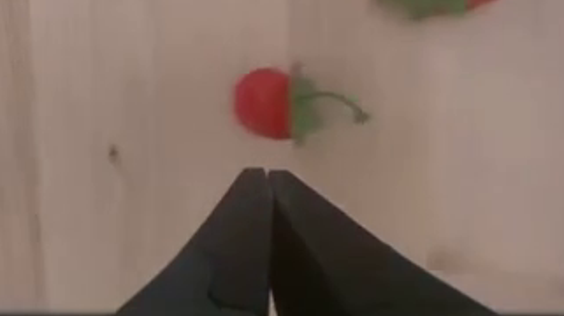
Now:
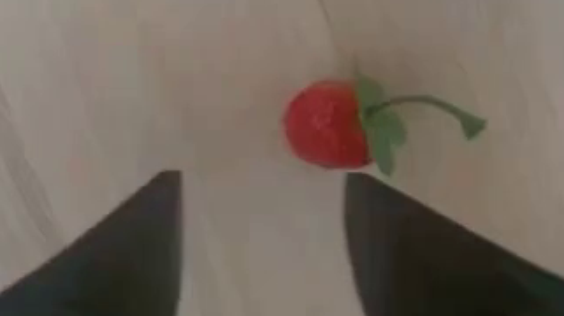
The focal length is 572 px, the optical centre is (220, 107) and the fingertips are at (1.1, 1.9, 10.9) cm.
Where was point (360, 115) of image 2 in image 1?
[290, 99]
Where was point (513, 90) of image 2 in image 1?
[405, 113]
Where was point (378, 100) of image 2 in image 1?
[307, 92]
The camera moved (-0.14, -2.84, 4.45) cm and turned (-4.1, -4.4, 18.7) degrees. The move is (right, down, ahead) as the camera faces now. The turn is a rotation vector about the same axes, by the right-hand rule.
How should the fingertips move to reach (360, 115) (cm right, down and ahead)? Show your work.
Same point in image 1: (290, 99)
Lens distortion: small
Without the rotation = (290, 99) rotated by (4.1, 4.4, -18.7) degrees = (322, 29)
Disparity in y = 29 - 115 = -86 px
Pixels from centre = 29 - 107 = -78 px
Depth = (focal length × move down - pixels from centre × move ahead) / disparity = (572 × (-2.84) - (-78) × 4.45) / (-86) = (-1624.48 - (-347.1)) / (-86) = -1277.38 / (-86) = 14.9 cm
Right of the camera = (x - centre x) × depth / focal length = (360 - 220) × 14.9 / 572 = 3.6 cm
Down from the camera = (y - centre y) × depth / focal length = (115 - 107) × 14.9 / 572 = 0.2 cm
From the fingertips = (right, down, depth) - fingertips = (3.6, 0.2, 14.9) - (1.1, 1.9, 10.9) = (2.5, -1.7, 4.0) cm
Between the fingers? no
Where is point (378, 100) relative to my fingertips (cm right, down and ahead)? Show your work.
Same point in image 1: (307, 92)
Lens distortion: small
Without the rotation = (307, 92) rotated by (4.1, 4.4, -18.7) degrees = (336, 16)
Disparity in y = 16 - 100 = -84 px
Pixels from centre = 16 - 107 = -91 px
Depth = (focal length × move down - pixels from centre × move ahead) / disparity = (572 × (-2.84) - (-91) × 4.45) / (-84) = (-1624.48 - (-404.95)) / (-84) = -1219.53 / (-84) = 14.5 cm
Right of the camera = (x - centre x) × depth / focal length = (378 - 220) × 14.5 / 572 = 4.0 cm
Down from the camera = (y - centre y) × depth / focal length = (100 - 107) × 14.5 / 572 = -0.2 cm
From the fingertips = (right, down, depth) - fingertips = (4.0, -0.2, 14.5) - (1.1, 1.9, 10.9) = (2.9, -2.1, 3.6) cm
Between the fingers? no
